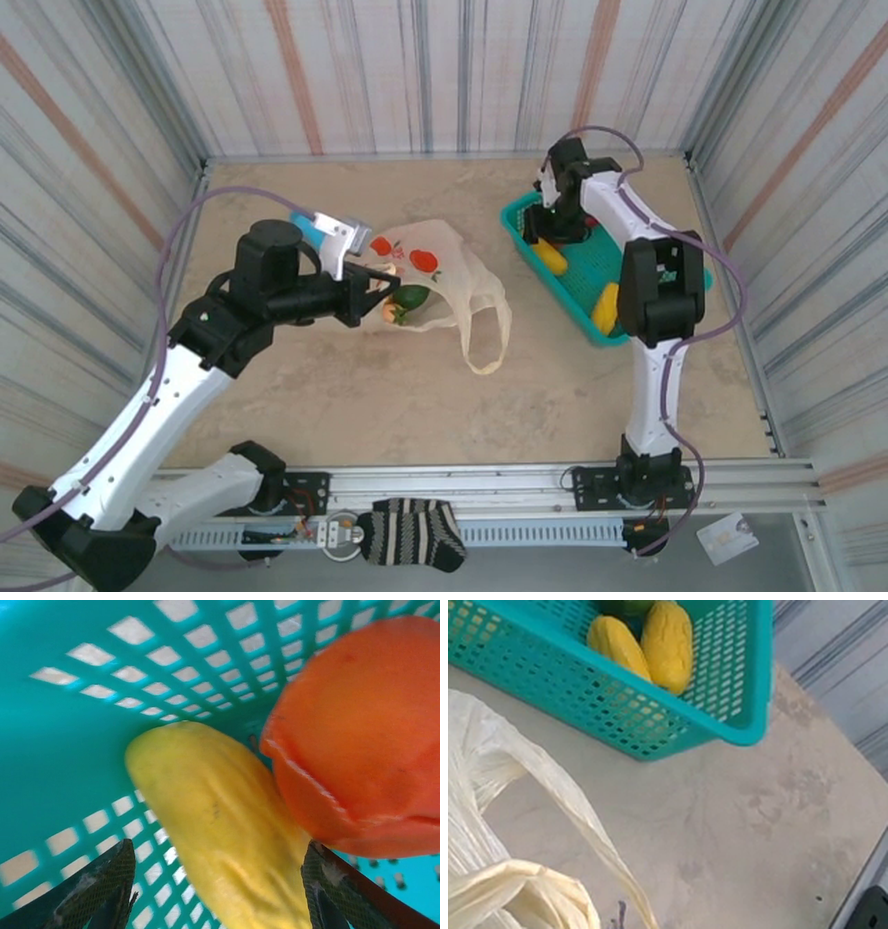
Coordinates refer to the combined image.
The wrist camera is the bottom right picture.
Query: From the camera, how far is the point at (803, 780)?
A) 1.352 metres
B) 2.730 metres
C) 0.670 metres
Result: C) 0.670 metres
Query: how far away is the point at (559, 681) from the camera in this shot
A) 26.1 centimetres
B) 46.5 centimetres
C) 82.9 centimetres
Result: B) 46.5 centimetres
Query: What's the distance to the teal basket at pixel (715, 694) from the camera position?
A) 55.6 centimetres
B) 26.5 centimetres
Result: A) 55.6 centimetres
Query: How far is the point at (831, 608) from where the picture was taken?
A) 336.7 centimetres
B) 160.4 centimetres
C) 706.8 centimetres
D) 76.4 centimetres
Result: D) 76.4 centimetres
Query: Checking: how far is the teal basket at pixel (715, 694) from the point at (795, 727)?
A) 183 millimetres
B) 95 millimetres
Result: A) 183 millimetres
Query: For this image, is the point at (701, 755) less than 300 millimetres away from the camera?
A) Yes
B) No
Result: B) No
